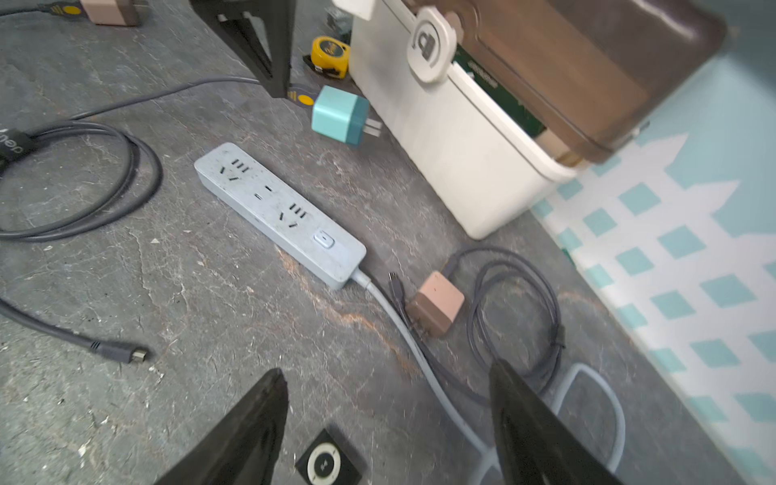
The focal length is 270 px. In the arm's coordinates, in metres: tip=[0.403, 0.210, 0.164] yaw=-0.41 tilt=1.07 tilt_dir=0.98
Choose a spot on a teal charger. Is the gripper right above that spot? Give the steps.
Teal charger: at (340, 110)
Going straight down, the gripper lands at: (324, 408)
Error right in the image ≈ -0.026 m (measured in the arm's xy plane; from this camera angle, the point appears right of the landing spot)
Error up in the image ≈ 0.202 m
Image right, in the arm's axes = (cos(yaw), sin(yaw)) = (cos(-0.41), sin(-0.41)) = (0.917, -0.399)
Image up, in the arm's axes = (-sin(yaw), cos(yaw)) = (0.399, 0.917)
Move = error right × image right + error up × image up = -0.026 × (0.917, -0.399) + 0.202 × (0.399, 0.917) = (0.057, 0.196) m
Goal = tip + move = (0.403, 0.210) + (0.057, 0.196) = (0.460, 0.406) m
Length of the move = √(0.057² + 0.196²) = 0.204 m
Lined up (within 0.02 m)? 0.204 ≥ 0.02, so no
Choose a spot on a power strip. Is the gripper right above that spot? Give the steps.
Power strip: at (305, 233)
Going straight down, the gripper lands at: (324, 408)
Error right in the image ≈ -0.038 m
Error up in the image ≈ 0.127 m
Image right, in the arm's axes = (cos(yaw), sin(yaw)) = (cos(-0.41), sin(-0.41)) = (0.917, -0.399)
Image up, in the arm's axes = (-sin(yaw), cos(yaw)) = (0.399, 0.917)
Move = error right × image right + error up × image up = -0.038 × (0.917, -0.399) + 0.127 × (0.399, 0.917) = (0.016, 0.132) m
Goal = tip + move = (0.403, 0.210) + (0.016, 0.132) = (0.419, 0.342) m
Length of the move = √(0.016² + 0.132²) = 0.133 m
Lined up (within 0.02 m)? 0.133 ≥ 0.02, so no
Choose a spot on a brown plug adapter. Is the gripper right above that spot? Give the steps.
Brown plug adapter: at (435, 305)
Going straight down, the gripper lands at: (324, 408)
Error right in the image ≈ 0.088 m
Error up in the image ≈ 0.078 m
Image right, in the arm's axes = (cos(yaw), sin(yaw)) = (cos(-0.41), sin(-0.41)) = (0.917, -0.399)
Image up, in the arm's axes = (-sin(yaw), cos(yaw)) = (0.399, 0.917)
Move = error right × image right + error up × image up = 0.088 × (0.917, -0.399) + 0.078 × (0.399, 0.917) = (0.112, 0.036) m
Goal = tip + move = (0.403, 0.210) + (0.112, 0.036) = (0.515, 0.246) m
Length of the move = √(0.112² + 0.036²) = 0.118 m
Lined up (within 0.02 m)? 0.118 ≥ 0.02, so no
